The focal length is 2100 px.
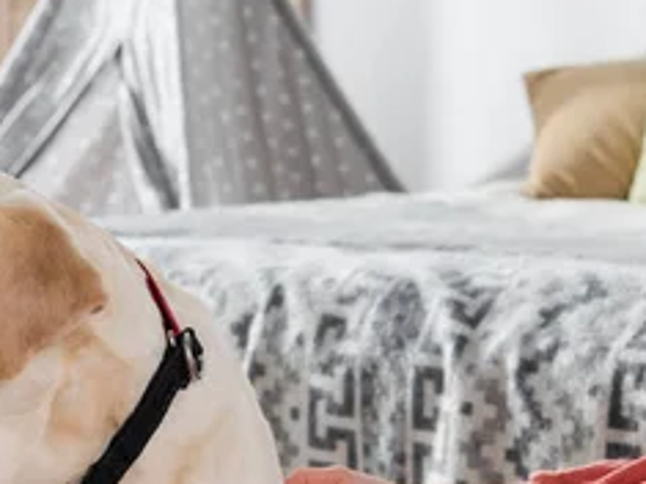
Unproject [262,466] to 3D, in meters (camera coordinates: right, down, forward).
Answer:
(-0.04, 0.16, 1.46)

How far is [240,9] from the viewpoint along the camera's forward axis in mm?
4123

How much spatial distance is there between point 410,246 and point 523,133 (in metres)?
1.94

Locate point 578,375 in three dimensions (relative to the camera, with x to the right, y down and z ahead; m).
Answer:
(0.26, 0.14, 2.16)

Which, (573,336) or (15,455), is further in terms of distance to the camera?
(573,336)

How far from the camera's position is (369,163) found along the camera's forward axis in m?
4.22

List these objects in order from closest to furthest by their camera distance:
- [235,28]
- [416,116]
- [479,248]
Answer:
[479,248] → [235,28] → [416,116]

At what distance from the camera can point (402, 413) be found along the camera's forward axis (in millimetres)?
2330

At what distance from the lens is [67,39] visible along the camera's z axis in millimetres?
4217

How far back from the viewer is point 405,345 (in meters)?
2.35

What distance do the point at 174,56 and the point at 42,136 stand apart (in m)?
0.29

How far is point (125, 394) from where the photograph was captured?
1404mm

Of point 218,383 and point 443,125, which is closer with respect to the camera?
point 218,383

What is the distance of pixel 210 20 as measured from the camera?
4.08m

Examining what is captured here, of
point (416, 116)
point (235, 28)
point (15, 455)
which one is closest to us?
point (15, 455)

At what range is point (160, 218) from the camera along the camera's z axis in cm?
315

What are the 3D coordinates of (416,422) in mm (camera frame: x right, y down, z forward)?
(103, 199, 2315)

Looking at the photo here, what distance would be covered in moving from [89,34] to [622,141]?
3.63 ft

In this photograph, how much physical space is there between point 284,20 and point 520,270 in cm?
189

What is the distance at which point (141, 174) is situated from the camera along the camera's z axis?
4.02 metres

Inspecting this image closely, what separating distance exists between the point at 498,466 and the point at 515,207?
1336 mm

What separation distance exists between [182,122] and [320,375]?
1.63 meters
